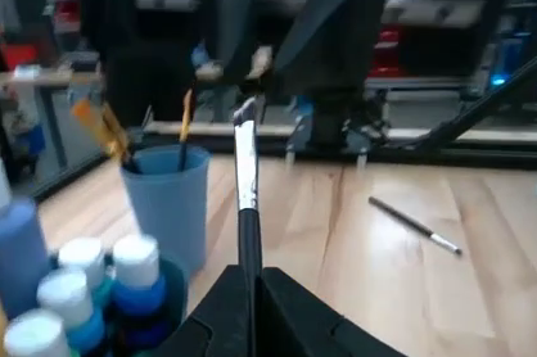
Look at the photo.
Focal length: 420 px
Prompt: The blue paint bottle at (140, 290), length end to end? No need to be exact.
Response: 3 in

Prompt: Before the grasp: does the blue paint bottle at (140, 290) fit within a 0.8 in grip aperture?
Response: no

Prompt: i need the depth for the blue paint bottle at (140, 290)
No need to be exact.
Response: 10 in

